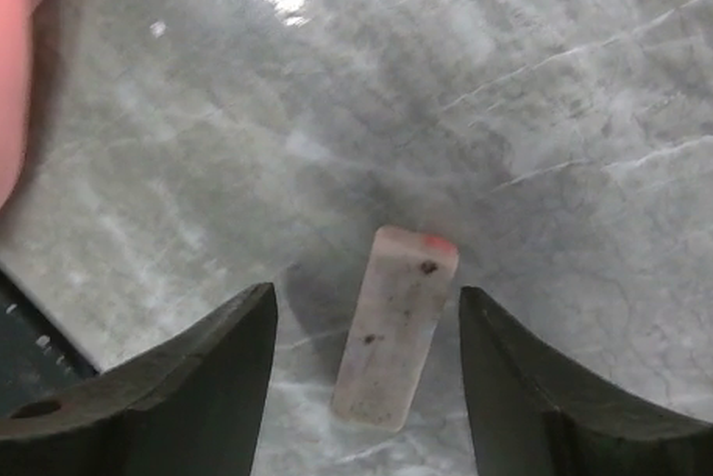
- the small grey eraser camera depth: 5.9 inches.
- grip width for the small grey eraser: 0.8 inches.
